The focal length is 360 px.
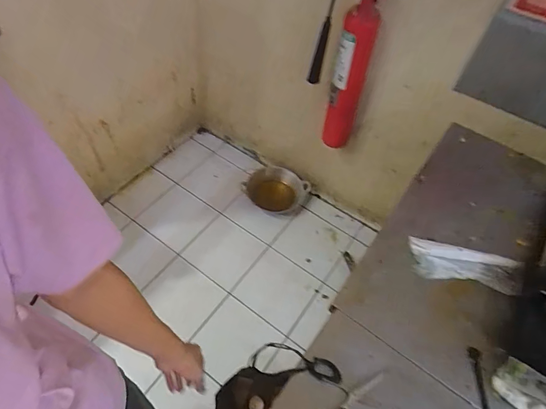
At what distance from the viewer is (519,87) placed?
1072mm

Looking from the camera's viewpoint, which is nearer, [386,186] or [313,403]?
[313,403]

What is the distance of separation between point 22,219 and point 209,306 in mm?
1366

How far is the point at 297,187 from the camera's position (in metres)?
1.990

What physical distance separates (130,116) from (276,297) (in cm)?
108.7

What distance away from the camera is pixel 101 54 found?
1386mm

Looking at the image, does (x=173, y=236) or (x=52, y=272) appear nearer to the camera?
(x=52, y=272)

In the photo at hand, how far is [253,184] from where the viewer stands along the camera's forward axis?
198.6cm

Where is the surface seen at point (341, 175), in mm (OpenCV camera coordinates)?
(342, -146, 1834)

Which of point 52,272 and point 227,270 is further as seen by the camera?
point 227,270

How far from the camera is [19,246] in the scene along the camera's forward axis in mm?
282

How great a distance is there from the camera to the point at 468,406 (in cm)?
61.7

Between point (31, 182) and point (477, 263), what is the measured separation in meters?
0.786

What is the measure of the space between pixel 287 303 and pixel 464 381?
1.022m

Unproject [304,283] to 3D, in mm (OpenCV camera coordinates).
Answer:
(145, 372, 1694)

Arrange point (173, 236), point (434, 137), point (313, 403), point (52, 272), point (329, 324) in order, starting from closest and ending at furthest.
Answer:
point (52, 272)
point (313, 403)
point (329, 324)
point (434, 137)
point (173, 236)

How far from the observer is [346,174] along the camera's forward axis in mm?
1806

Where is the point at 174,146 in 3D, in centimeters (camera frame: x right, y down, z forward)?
(-65.7, -38.5, 235.2)

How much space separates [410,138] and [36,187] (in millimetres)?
1413

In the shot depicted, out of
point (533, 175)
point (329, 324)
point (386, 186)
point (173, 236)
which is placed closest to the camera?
point (329, 324)

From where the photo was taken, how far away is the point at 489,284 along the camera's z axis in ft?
2.426

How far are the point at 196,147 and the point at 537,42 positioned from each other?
174.6cm

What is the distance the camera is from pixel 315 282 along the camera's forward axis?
5.577ft
